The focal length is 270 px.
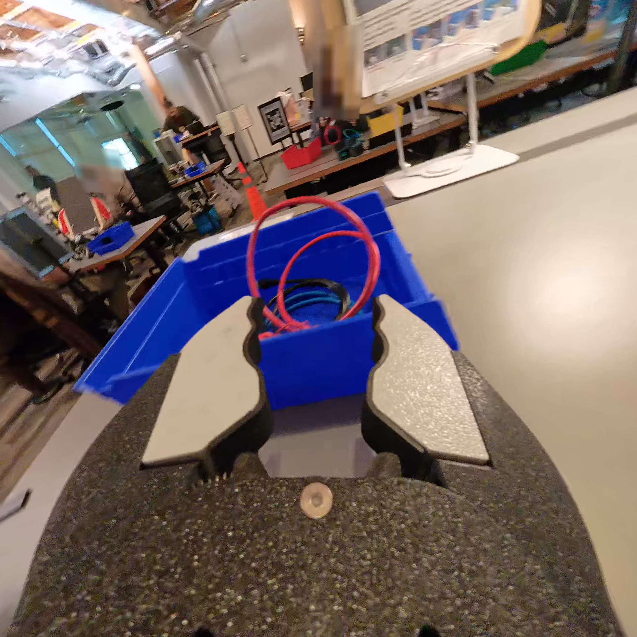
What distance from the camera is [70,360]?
2312 mm

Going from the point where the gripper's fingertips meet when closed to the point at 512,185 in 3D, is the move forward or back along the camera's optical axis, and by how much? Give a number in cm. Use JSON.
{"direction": "forward", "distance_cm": 28.4}

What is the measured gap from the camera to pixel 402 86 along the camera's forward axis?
49.3 centimetres

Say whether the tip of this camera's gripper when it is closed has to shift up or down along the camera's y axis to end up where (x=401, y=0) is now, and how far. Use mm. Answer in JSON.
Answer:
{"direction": "up", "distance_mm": 526}

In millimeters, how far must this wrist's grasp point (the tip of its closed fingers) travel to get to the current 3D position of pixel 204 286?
293

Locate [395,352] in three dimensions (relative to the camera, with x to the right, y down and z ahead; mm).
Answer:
(26, 12, 90)

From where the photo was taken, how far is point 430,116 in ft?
5.506

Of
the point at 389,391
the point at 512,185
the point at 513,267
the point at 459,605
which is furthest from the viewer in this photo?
the point at 512,185

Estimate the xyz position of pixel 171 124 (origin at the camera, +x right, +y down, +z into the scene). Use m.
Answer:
(-2.649, -3.489, 4.800)

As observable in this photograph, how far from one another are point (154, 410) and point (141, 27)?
696.2cm

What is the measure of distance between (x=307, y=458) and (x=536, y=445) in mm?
186

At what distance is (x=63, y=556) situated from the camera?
0.150 feet

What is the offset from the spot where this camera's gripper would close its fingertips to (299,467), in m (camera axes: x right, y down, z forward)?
(-0.015, 0.129, 0.070)

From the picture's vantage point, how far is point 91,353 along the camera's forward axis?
1.696 metres

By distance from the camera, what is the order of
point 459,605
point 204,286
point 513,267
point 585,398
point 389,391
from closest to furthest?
1. point 459,605
2. point 389,391
3. point 585,398
4. point 513,267
5. point 204,286

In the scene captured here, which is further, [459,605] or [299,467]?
[299,467]

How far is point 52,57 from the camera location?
4.613 meters

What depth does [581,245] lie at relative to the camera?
0.290m

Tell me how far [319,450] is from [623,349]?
0.245 metres

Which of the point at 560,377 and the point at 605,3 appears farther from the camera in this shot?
the point at 605,3

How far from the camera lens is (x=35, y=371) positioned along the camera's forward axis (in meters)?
2.393

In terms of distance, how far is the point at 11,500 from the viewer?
0.925 ft

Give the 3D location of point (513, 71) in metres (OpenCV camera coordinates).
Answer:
(1.214, -1.540, 1.664)

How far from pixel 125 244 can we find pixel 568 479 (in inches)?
100.66

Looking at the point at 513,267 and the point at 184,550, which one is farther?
the point at 513,267

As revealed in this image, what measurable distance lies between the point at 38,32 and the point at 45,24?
0.486m

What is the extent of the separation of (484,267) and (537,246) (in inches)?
2.56
